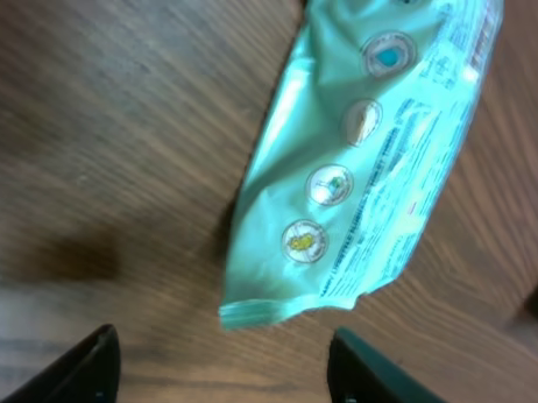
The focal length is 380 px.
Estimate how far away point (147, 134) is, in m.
0.101
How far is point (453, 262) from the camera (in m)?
0.197
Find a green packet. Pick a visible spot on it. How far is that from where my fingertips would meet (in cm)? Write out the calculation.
Where the fingertips would meet: pixel (221, 346), depth ~ 9.5 cm
Green packet: pixel (377, 93), depth ~ 9.9 cm
Ahead = object depth - fingertip depth = 9.9 - 9.5 = 0.4 cm
Right of the fingertips ~ 4.1 cm
Down from the fingertips ~ -6.5 cm
Total distance = sqrt(ahead**2 + right**2 + down**2) = sqrt(0.4**2 + 4.1**2 + (-6.5)**2) = 7.7 cm
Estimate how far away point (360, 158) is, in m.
0.103
